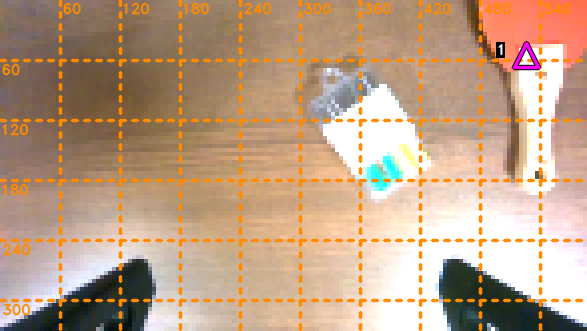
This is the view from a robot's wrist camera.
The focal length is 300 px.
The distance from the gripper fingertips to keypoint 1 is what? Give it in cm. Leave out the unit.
29.6
